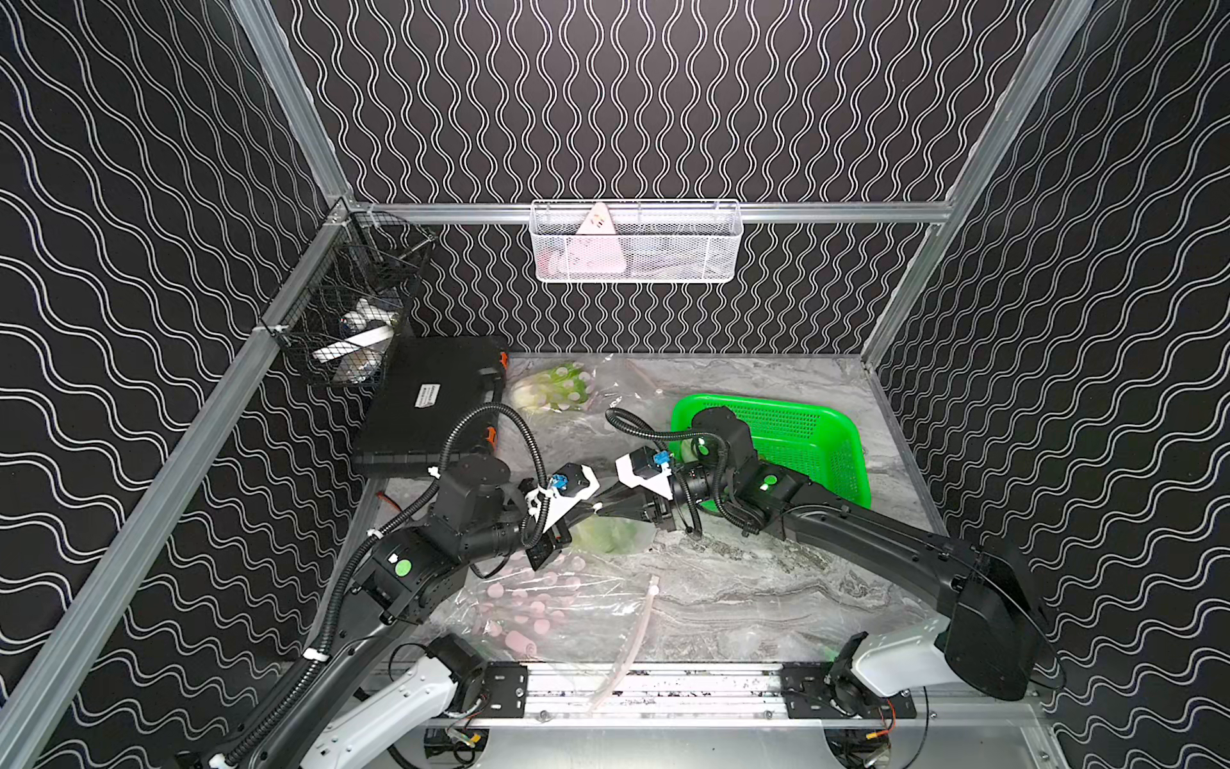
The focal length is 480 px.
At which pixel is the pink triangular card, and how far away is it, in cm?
(596, 247), 88.2 cm
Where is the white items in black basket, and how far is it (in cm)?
(366, 332), 76.5 cm
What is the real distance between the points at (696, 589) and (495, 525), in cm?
46.2
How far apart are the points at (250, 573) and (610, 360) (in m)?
0.796
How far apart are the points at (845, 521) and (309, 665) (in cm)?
54.0
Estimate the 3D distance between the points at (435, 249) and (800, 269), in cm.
81.1
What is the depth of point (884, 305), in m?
1.147
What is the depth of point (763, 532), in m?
0.585
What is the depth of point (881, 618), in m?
0.830
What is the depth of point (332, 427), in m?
0.920
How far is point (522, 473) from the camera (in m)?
1.017
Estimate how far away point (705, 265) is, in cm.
91.3
